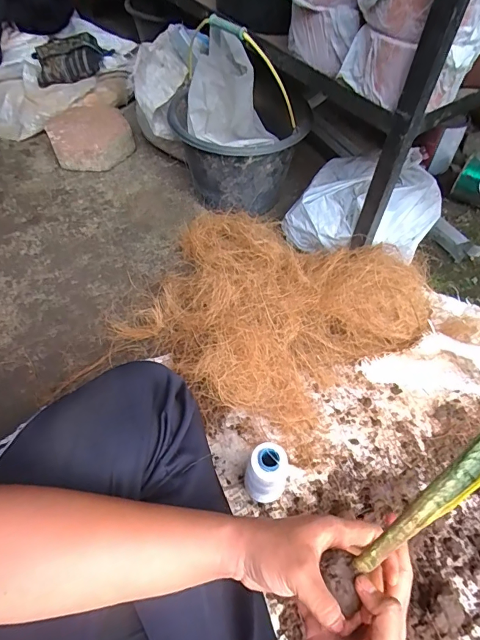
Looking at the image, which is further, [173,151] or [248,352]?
[173,151]

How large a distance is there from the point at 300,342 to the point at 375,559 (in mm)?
352

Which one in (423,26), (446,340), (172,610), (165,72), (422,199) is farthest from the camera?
(165,72)

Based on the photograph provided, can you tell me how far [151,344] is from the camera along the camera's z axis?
693mm

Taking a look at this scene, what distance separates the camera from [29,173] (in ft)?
3.30

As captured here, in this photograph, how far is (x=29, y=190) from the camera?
37.87 inches

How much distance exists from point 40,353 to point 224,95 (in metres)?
0.54

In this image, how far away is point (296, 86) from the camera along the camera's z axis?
937mm

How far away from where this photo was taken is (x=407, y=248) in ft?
2.47

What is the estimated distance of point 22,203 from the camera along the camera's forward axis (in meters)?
0.93

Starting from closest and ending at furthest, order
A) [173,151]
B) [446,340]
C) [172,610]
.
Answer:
[172,610] → [446,340] → [173,151]

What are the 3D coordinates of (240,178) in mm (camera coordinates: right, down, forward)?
(2, -277, 783)

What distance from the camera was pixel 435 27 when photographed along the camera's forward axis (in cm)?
44.7

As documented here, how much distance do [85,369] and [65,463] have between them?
267mm

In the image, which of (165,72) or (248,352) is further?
(165,72)

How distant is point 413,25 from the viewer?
0.48 meters

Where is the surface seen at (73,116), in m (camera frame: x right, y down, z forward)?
(-0.420, -0.512, 1.007)

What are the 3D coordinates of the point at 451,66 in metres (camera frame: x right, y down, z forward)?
(0.263, -0.315, 0.497)

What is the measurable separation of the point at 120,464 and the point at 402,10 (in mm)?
621

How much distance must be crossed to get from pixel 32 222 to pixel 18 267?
14.0cm

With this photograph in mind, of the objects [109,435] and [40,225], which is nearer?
[109,435]

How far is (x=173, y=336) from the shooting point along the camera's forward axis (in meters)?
0.69

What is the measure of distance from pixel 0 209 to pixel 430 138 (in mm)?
1009
